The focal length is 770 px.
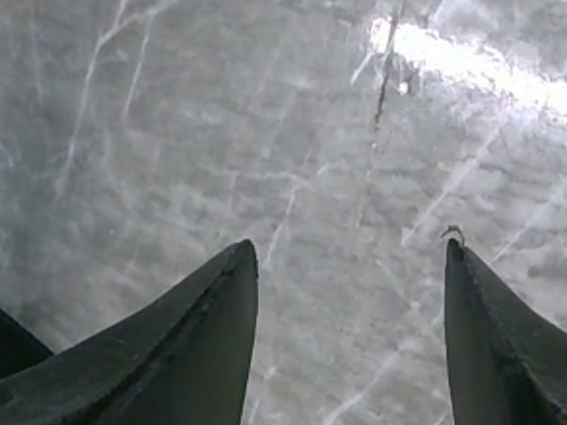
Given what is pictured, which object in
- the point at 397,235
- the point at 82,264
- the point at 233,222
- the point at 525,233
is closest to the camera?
the point at 525,233

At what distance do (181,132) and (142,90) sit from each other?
30 mm

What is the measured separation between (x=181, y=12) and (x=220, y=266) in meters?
0.221

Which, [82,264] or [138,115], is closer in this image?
[138,115]

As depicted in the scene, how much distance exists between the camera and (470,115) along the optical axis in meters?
0.250

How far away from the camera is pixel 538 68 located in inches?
8.98

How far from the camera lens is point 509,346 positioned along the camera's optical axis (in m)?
0.090

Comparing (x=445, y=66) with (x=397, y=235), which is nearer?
(x=445, y=66)

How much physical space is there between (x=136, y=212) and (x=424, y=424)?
179 mm

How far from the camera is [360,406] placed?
0.331 metres

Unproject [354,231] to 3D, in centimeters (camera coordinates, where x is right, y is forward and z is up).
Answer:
(2.8, 30.2, -0.7)

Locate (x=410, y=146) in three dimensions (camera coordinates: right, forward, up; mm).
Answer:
(46, 271, 24)

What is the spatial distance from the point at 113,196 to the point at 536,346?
1.109 feet

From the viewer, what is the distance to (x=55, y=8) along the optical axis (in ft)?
1.282

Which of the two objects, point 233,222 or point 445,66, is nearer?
point 445,66

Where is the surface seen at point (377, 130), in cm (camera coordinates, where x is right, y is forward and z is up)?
(3.5, 27.8, 3.0)

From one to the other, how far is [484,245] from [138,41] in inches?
7.38

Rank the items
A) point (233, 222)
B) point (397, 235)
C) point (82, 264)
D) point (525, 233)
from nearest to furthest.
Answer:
point (525, 233)
point (397, 235)
point (233, 222)
point (82, 264)

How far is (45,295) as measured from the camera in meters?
0.490

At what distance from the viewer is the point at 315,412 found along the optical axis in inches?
13.84

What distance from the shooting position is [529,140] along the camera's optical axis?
23.8cm

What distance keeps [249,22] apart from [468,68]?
3.92 inches

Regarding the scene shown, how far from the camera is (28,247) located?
487mm
